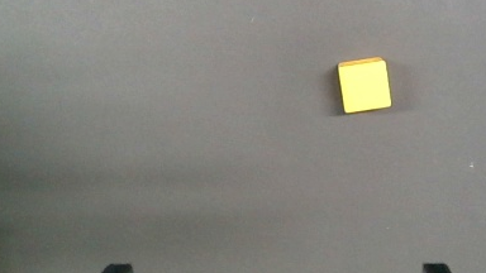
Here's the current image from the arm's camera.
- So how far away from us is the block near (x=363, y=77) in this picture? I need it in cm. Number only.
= 52.0
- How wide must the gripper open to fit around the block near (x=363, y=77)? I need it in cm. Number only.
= 5.1
